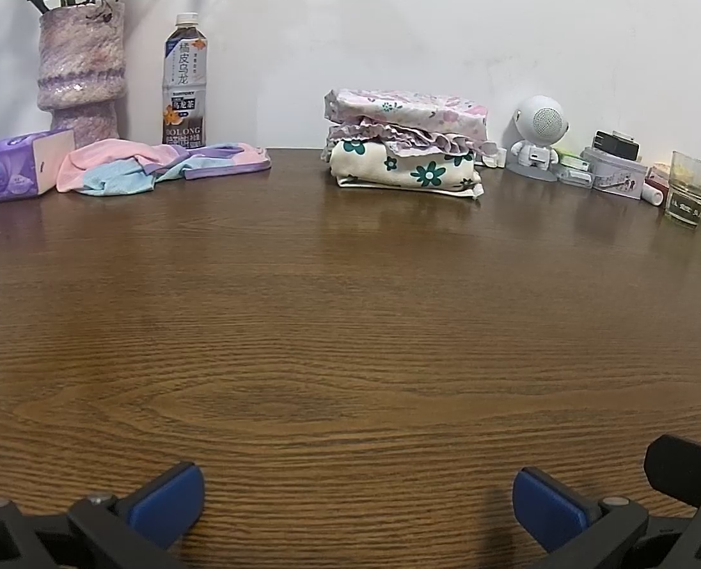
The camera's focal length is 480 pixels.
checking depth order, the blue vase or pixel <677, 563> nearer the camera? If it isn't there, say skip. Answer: skip
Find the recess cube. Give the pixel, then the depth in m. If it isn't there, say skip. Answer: skip
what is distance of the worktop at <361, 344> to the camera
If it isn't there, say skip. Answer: Roughly 0.240 m
